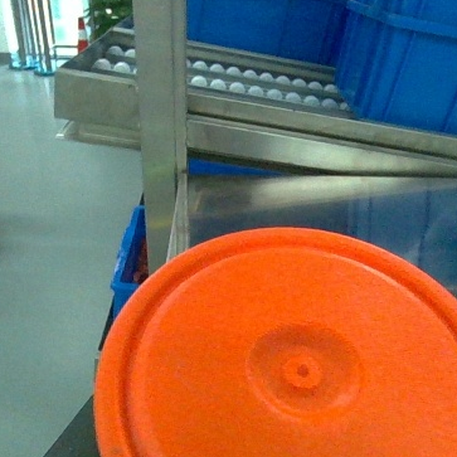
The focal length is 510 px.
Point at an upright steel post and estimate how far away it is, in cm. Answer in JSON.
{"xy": [161, 81], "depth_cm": 67.5}
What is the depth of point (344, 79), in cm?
96.3
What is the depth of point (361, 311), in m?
0.065
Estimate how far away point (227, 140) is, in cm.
73.1
